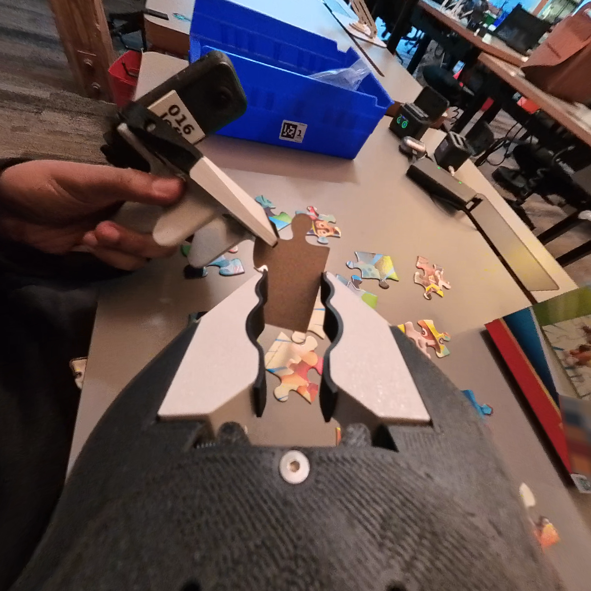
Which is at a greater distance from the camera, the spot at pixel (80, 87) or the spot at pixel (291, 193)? The more distant is the spot at pixel (80, 87).
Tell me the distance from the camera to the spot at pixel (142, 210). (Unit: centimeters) Maybe 18.2 cm.
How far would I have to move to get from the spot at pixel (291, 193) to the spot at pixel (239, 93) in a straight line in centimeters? roughly 15.9 cm
